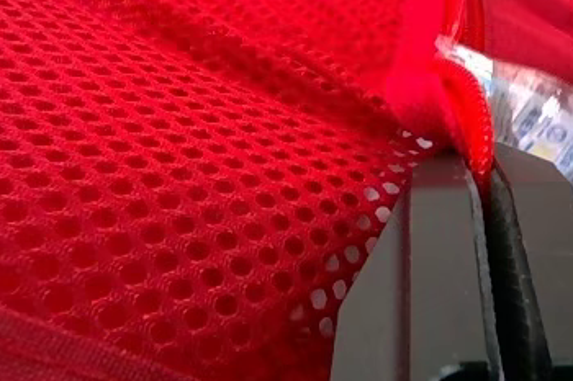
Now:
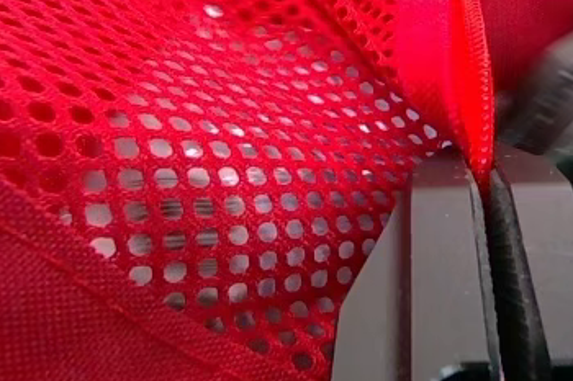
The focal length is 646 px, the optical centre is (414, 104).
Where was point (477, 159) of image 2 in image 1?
on the gripper
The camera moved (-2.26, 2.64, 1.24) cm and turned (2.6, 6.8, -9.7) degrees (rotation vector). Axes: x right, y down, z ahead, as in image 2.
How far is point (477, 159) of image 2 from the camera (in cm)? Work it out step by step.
Same point in image 1: it moves with the camera, so can't triangulate
Depth ≈ 9.0 cm
